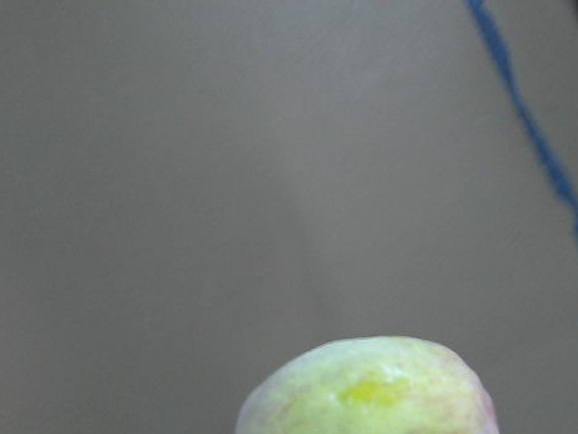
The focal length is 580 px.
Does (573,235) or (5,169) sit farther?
(5,169)

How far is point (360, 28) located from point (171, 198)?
0.147 metres

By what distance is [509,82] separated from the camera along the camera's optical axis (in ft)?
1.055

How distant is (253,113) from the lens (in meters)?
0.330

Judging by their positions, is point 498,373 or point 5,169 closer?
point 498,373

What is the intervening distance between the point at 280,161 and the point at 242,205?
0.106 feet

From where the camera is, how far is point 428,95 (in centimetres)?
32.4

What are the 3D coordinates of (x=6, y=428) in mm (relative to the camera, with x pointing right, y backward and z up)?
(-147, -313, -110)

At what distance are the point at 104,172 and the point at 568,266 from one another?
0.851ft

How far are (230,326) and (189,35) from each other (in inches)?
6.63

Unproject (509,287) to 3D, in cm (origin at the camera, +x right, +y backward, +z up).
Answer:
(11.8, -30.7, -3.8)

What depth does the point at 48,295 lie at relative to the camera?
0.322m

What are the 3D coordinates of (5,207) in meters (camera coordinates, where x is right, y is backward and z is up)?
(-0.157, -0.329, 0.005)

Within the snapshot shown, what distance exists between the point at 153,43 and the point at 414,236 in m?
0.187

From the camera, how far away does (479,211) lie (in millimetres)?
313

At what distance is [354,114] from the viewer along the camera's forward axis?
1.071 feet

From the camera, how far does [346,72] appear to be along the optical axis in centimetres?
33.0

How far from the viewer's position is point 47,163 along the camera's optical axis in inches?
13.05

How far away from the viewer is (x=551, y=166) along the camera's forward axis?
1.027ft

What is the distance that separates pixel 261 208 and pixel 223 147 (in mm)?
41
